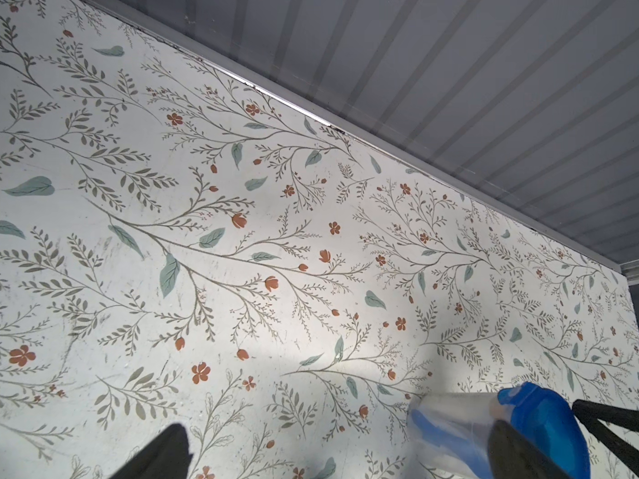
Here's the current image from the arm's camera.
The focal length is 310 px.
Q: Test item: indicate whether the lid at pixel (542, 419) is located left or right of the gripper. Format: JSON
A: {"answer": "right"}
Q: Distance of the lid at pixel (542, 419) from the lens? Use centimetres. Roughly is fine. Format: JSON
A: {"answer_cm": 23}
